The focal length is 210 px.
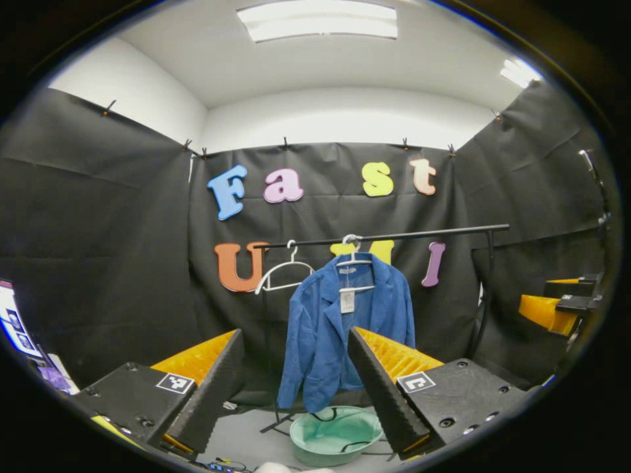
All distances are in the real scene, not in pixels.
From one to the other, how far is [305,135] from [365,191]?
879mm

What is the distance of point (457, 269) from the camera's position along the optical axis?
963mm

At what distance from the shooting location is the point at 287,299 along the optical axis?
1010 mm

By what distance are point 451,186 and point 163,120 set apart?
2.18 meters

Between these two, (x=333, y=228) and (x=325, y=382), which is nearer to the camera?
(x=325, y=382)

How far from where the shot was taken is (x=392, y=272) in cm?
60.3

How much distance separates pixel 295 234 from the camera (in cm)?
106.0

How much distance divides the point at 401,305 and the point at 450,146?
1.21 m

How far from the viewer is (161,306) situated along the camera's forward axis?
74.9cm

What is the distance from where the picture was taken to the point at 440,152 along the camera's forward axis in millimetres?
1071

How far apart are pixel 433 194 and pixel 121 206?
5.243 feet

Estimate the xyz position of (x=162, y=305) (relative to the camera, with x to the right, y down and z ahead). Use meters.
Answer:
(-0.725, 0.372, 0.755)

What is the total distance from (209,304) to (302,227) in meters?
0.71

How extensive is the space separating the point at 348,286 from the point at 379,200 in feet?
2.15

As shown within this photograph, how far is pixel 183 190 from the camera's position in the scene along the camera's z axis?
989 mm

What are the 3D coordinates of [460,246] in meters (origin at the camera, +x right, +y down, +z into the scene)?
(0.815, 0.054, 0.975)

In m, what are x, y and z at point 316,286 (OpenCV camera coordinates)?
(0.004, 0.162, 0.588)

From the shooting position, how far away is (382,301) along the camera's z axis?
0.57 m

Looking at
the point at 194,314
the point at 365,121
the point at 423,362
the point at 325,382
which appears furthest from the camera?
the point at 365,121

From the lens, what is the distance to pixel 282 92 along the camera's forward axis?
5.471ft

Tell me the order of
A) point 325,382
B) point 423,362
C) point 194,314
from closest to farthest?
point 423,362
point 325,382
point 194,314

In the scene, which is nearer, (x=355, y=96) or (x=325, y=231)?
(x=325, y=231)

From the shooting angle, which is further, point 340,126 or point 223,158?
point 340,126
